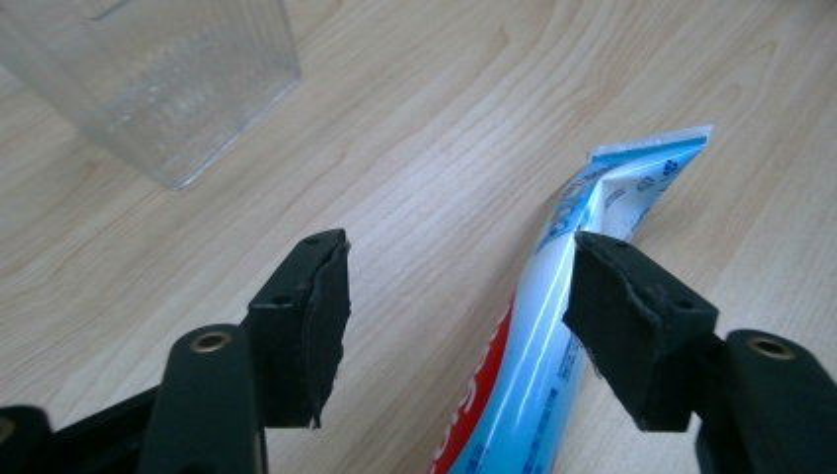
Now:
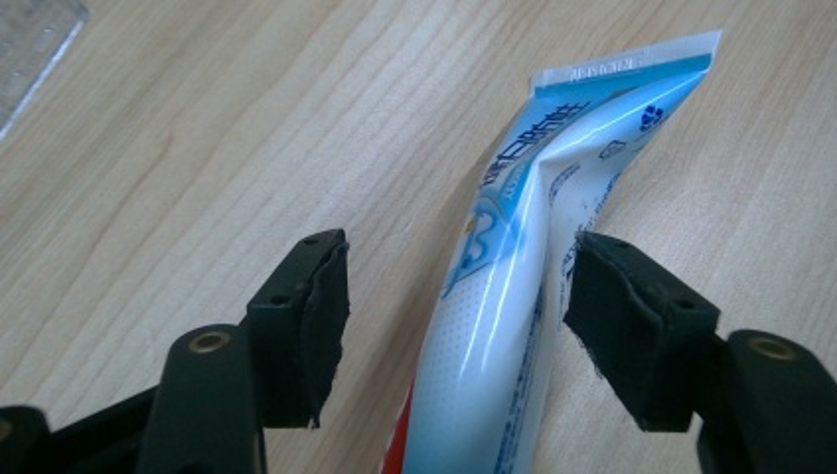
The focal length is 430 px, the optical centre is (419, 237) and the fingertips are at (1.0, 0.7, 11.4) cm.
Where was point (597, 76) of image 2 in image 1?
[635, 148]
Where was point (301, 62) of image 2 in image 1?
[436, 121]
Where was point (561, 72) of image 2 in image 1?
[611, 147]
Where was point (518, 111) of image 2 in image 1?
[581, 168]
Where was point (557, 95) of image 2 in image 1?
[605, 161]
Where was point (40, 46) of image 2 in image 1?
[267, 91]
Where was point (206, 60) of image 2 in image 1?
[373, 111]
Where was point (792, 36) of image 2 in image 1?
[768, 150]
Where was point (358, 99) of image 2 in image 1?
[471, 148]
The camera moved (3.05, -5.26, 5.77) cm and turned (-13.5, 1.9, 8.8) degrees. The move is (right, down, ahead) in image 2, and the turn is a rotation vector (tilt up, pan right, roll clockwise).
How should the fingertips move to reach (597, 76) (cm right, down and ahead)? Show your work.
Same point in image 1: (635, 148)
Lens distortion: small
Corrected for the turn = (635, 148) rotated by (13.5, -1.9, -8.8) degrees = (611, 3)
Parallax in y = 3 - 76 = -73 px
Pixels from centre = 3 - 237 = -234 px
Depth = (focal length * move down - pixels from centre * move ahead) / parallax = (430 * (-5.26) - (-234) * 5.77) / (-73) = (-2261.8 - (-1350.18)) / (-73) = -911.62 / (-73) = 12.5 cm
Right of the camera = (x - centre x) * depth / focal length = (597 - 419) * 12.5 / 430 = 5.2 cm
Down from the camera = (y - centre y) * depth / focal length = (76 - 237) * 12.5 / 430 = -4.7 cm
From the fingertips = (right, down, depth) - fingertips = (5.2, -4.7, 12.5) - (1.0, 0.7, 11.4) = (4.2, -5.4, 1.1) cm
Is that point where the fingertips would close? no
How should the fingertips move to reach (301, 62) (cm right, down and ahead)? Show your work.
Same point in image 1: (436, 121)
Lens distortion: small
Corrected for the turn = (436, 121) rotated by (13.5, -1.9, -8.8) degrees = (395, 3)
Parallax in x = 395 - 301 = 94 px
Pixels from centre = 395 - 419 = -24 px
Depth = (focal length * move right - pixels from centre * move ahead) / parallax = (430 * 3.05 - (-24) * 5.77) / 94 = (1311.5 - (-138.48)) / 94 = 1449.98 / 94 = 15.4 cm
Right of the camera = (x - centre x) * depth / focal length = (301 - 419) * 15.4 / 430 = -4.2 cm
Down from the camera = (y - centre y) * depth / focal length = (62 - 237) * 15.4 / 430 = -6.3 cm
From the fingertips = (right, down, depth) - fingertips = (-4.2, -6.3, 15.4) - (1.0, 0.7, 11.4) = (-5.2, -7.0, 4.0) cm
Is that point where the fingertips would close? no
